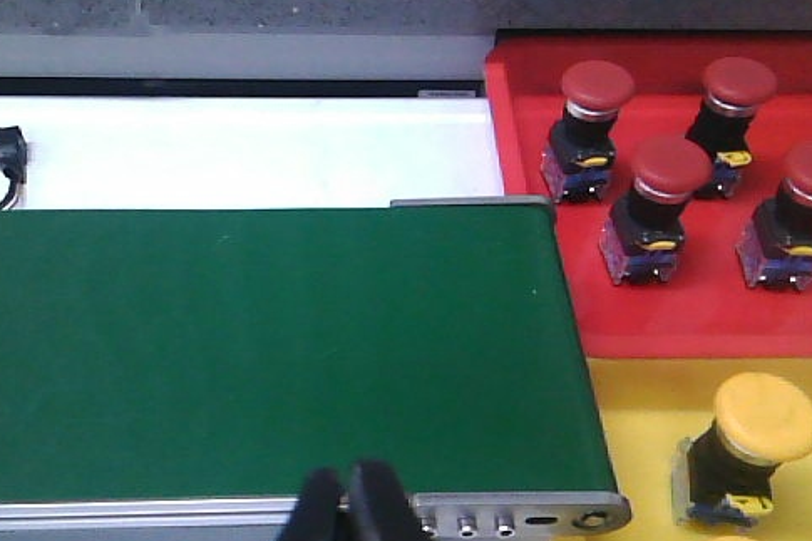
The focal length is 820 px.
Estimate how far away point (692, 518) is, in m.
0.352
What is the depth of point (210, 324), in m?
0.347
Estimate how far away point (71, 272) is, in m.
0.364
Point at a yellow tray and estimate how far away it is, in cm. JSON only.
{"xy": [653, 401], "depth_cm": 39.5}
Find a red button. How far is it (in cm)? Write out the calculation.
Pixel: (596, 86)
Edges: (561, 86), (633, 86)
Span in the image = 633 - 561 = 72 px
Physical span ~ 3.7 cm
Depth = focal length * physical span / span in the image = 820 * 3.7 / 72 = 42.1 cm
